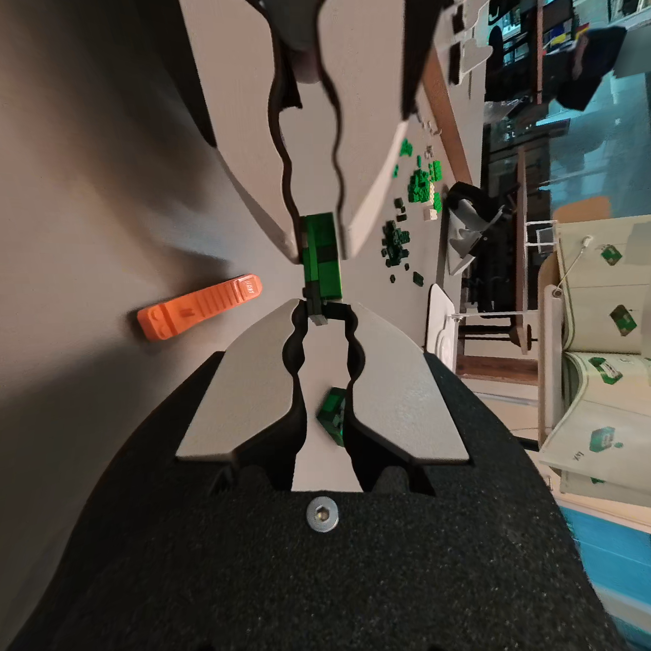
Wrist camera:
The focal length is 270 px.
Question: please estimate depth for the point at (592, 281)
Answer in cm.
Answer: 36.9

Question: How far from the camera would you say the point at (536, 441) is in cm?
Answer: 125.2

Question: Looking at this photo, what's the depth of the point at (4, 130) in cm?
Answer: 9.5

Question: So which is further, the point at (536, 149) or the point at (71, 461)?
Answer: point at (536, 149)

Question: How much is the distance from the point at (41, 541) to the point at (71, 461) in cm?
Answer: 2.8

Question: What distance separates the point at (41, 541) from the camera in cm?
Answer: 10.2

